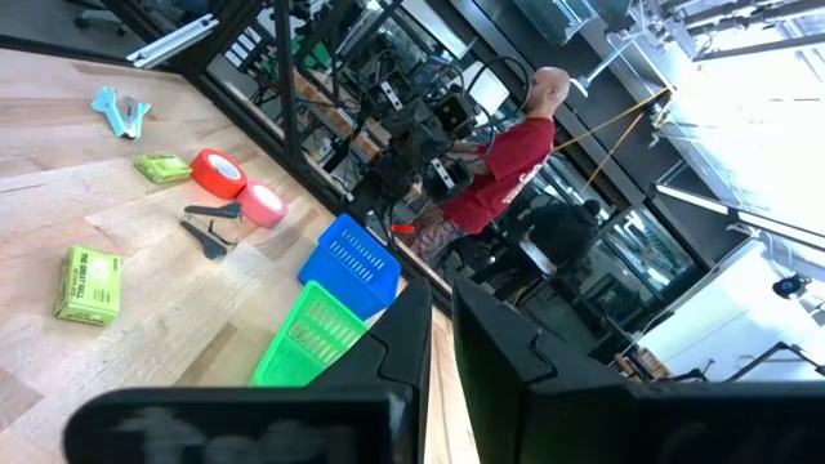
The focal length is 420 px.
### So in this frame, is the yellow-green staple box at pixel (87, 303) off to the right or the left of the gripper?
Left

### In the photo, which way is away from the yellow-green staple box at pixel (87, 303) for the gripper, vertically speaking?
Up

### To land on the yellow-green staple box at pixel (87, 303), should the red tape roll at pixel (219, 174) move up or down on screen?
Down

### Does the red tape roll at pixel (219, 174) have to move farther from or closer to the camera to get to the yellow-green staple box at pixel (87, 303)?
Closer

